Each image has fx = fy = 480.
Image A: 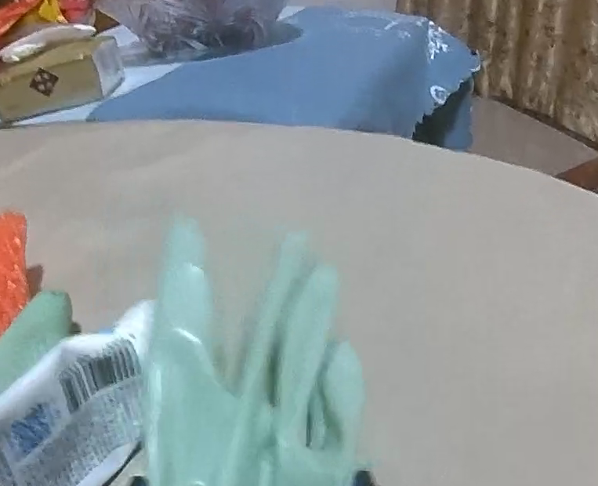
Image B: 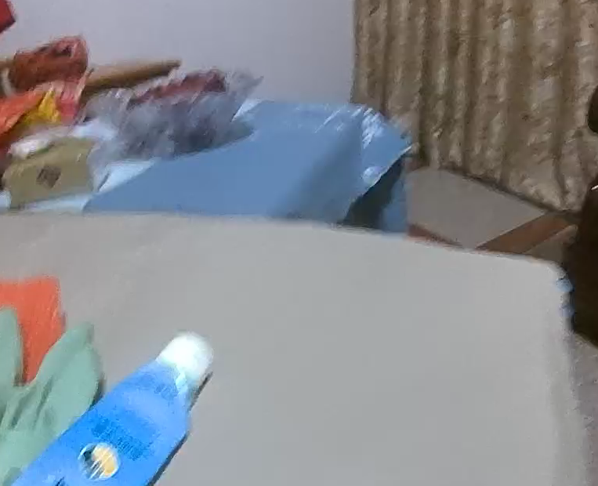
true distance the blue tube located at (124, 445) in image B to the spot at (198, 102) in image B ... 54.2 cm.
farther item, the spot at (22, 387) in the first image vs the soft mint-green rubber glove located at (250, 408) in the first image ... The soft mint-green rubber glove located at (250, 408) in the first image.
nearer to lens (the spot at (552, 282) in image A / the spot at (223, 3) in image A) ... The spot at (552, 282) in image A.
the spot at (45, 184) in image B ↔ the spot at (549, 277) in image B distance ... 55.3 cm.
